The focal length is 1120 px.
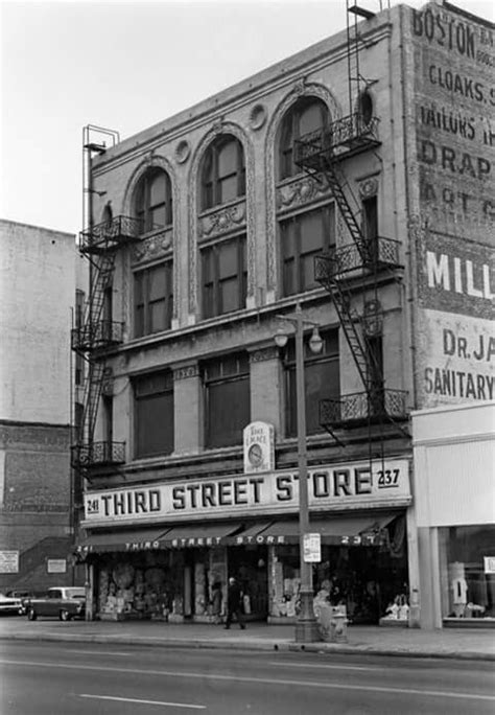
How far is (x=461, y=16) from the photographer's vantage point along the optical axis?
114 ft

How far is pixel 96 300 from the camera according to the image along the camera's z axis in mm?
43188

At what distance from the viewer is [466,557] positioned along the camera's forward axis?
29641mm

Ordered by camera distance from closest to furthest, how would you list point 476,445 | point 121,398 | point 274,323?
point 476,445
point 274,323
point 121,398

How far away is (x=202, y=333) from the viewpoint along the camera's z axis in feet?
125

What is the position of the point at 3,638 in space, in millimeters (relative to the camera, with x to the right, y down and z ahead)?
(-7418, 8530, 34062)

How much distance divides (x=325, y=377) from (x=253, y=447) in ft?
11.4

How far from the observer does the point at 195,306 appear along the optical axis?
127 feet

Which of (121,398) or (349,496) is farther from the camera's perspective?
(121,398)

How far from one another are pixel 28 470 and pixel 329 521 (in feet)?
108

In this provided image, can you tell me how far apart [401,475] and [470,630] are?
449 centimetres

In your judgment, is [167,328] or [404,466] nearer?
[404,466]

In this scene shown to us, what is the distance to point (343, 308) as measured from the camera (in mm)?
32094

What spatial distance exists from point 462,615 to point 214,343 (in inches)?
503

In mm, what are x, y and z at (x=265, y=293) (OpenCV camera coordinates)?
(587, -2063, 35969)

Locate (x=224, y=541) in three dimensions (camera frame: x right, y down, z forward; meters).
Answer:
(-0.72, 5.68, 34.50)

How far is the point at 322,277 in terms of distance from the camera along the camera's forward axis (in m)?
32.2

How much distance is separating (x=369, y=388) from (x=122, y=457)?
13213 millimetres

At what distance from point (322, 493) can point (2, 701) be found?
754 inches

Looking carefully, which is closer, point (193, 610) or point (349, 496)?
point (349, 496)

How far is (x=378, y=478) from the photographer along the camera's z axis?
31.0 m

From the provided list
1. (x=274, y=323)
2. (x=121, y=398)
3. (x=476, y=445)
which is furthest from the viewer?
(x=121, y=398)

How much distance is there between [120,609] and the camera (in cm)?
4031
